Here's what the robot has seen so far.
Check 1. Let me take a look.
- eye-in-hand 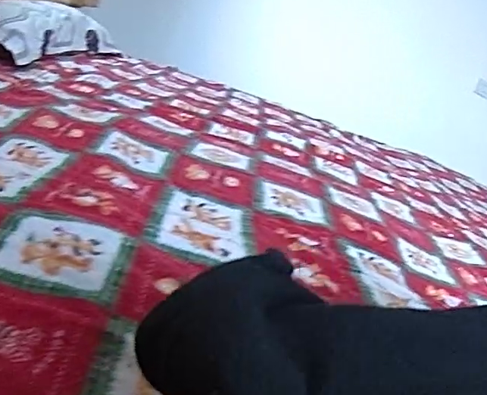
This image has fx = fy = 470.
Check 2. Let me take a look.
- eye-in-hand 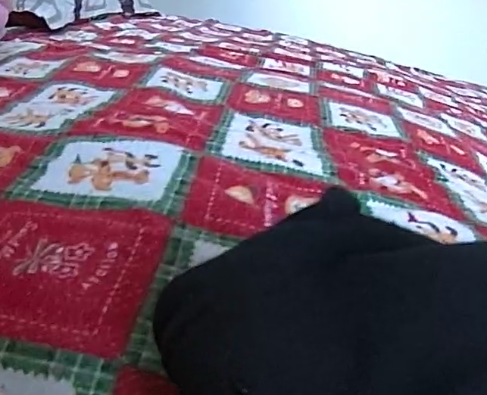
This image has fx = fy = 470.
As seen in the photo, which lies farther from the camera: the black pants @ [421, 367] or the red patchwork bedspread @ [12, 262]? The red patchwork bedspread
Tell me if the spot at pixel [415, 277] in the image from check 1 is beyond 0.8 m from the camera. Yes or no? No
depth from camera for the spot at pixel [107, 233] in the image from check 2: 0.201 m
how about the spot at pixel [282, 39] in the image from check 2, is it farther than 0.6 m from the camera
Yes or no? Yes
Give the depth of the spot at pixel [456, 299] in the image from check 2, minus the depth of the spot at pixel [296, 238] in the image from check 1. -0.326 m
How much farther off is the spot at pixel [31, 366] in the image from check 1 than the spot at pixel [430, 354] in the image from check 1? 0.035 m
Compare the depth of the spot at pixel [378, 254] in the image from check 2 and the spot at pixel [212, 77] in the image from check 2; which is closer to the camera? The spot at pixel [378, 254] in the image from check 2
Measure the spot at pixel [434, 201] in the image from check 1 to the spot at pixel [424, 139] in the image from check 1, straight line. 1.611 m
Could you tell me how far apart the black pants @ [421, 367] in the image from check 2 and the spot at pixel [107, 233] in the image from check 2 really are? 0.144 m
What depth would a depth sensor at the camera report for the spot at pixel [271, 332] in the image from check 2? 0.111 m
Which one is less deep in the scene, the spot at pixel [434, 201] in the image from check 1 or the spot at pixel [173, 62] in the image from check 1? The spot at pixel [434, 201] in the image from check 1
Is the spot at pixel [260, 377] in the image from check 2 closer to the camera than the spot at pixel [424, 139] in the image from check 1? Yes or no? Yes
